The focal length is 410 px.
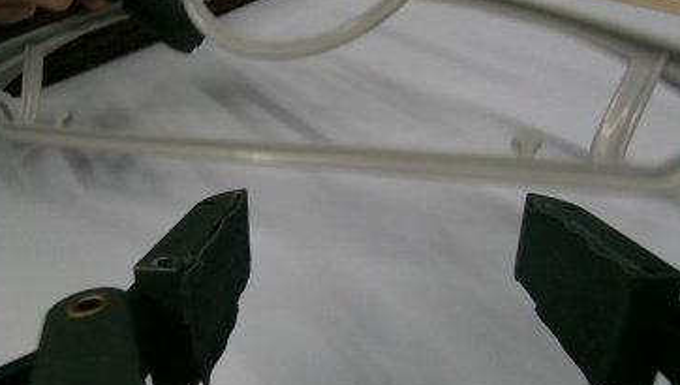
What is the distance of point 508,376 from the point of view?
0.156 m

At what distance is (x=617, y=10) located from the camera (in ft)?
1.114

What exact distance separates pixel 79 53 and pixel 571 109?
0.387 metres

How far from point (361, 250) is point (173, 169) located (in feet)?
0.451

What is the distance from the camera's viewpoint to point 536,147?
0.769ft

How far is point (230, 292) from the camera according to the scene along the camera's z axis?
87 mm

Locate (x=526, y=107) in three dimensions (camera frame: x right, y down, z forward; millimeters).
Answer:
(122, -55, 265)

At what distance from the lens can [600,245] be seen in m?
0.078

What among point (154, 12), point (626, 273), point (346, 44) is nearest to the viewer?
point (626, 273)

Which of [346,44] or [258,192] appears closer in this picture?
[258,192]

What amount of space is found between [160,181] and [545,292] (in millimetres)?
229

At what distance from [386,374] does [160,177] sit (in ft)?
0.595

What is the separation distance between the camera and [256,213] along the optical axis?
22.9cm

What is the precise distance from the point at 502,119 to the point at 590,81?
0.250 feet

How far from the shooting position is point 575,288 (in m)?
0.083

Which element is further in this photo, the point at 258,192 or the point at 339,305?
the point at 258,192

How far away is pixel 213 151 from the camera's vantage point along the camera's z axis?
10.23 inches

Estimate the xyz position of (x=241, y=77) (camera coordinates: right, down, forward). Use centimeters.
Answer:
(-8.0, -9.3, 33.0)

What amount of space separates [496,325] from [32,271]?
23.4cm

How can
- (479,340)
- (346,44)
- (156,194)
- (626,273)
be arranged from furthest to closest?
(346,44) → (156,194) → (479,340) → (626,273)

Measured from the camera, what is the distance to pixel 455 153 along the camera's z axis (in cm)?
23.9

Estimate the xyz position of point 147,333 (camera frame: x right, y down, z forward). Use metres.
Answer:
(-0.032, 0.024, 0.069)

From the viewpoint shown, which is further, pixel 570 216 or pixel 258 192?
pixel 258 192
